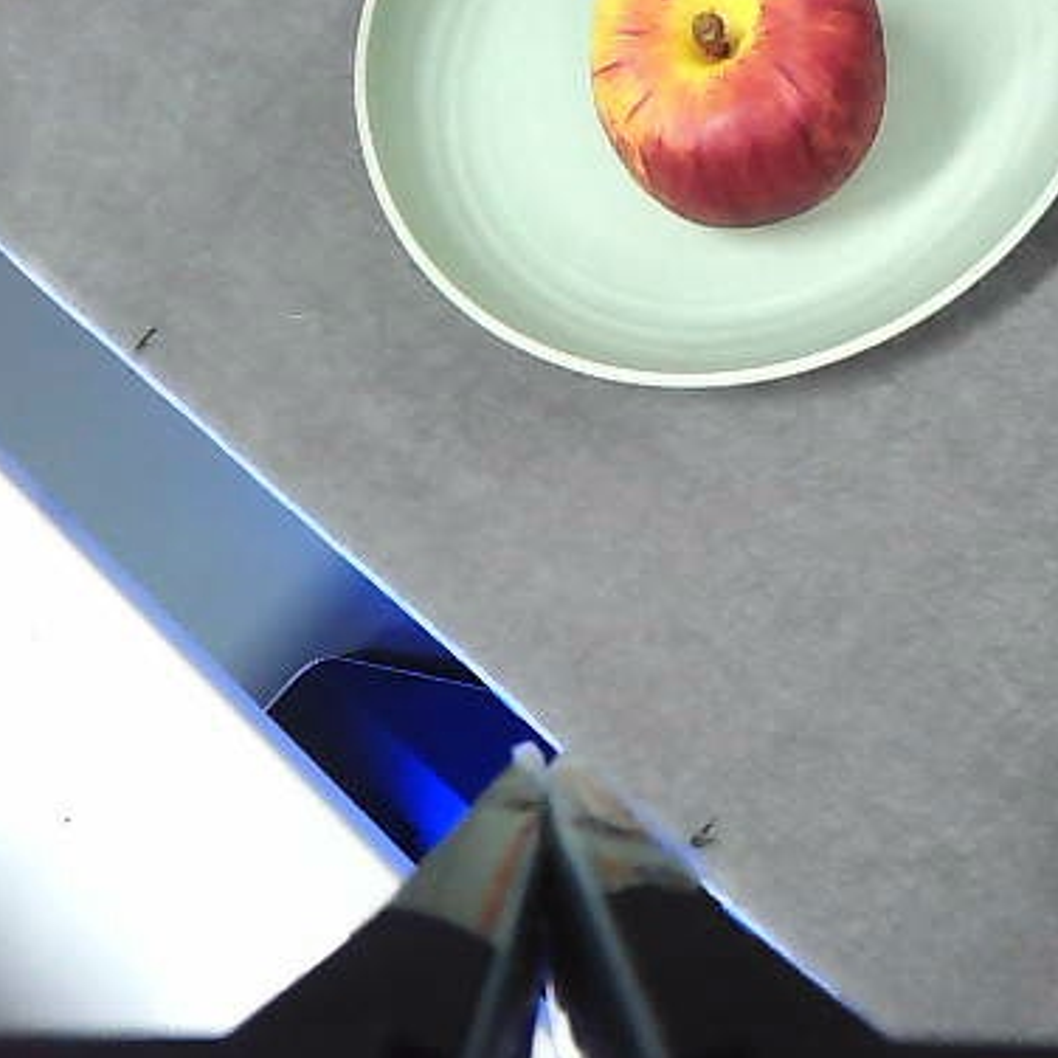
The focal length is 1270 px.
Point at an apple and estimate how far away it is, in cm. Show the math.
Pixel: (735, 43)
Edges: (595, 91), (883, 37)
Size in the image = sqrt((883 - 595)^2 + (91 - 37)^2) = 293 px
True size: about 6.7 cm
Distance from the camera = focal length * true size / size in the image = 1270 * 6.7 / 293 = 29.0 cm
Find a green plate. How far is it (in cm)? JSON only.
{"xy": [510, 201], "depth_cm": 36.3}
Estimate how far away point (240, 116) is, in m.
0.397
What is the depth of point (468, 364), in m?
0.361
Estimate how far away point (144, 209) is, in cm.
39.7
